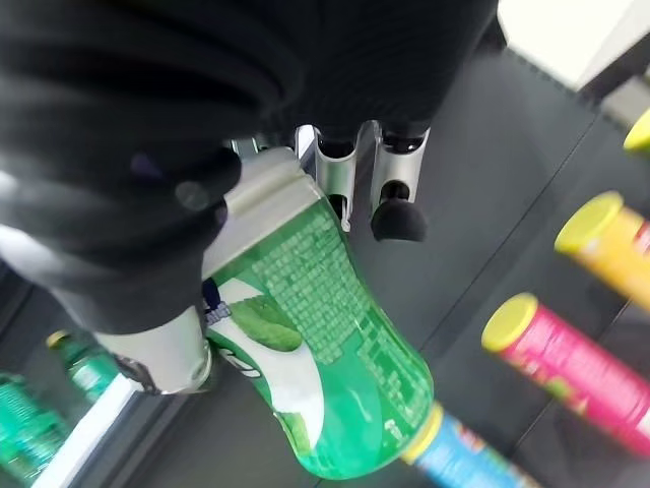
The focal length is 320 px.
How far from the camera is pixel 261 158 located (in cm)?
9.8

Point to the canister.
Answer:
(325, 365)

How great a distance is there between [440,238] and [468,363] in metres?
0.207

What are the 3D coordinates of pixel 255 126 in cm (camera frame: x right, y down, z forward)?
(-1.1, -2.6, 6.3)

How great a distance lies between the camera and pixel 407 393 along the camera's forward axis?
10.8 centimetres

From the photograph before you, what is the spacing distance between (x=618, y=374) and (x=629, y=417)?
41 millimetres

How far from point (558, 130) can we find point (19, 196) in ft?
2.065

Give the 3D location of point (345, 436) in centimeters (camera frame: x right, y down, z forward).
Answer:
(1.2, 5.8, 10.6)

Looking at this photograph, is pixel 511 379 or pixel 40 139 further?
pixel 511 379

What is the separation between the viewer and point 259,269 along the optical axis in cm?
9.4

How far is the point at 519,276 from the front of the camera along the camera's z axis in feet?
1.649

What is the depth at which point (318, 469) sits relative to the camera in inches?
4.42

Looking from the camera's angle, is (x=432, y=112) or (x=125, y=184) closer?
(x=125, y=184)

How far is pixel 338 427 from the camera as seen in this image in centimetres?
10.6

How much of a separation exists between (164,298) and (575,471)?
0.565m

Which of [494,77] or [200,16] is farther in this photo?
[494,77]

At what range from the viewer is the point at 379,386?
0.346 ft

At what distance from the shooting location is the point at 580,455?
1.363 feet
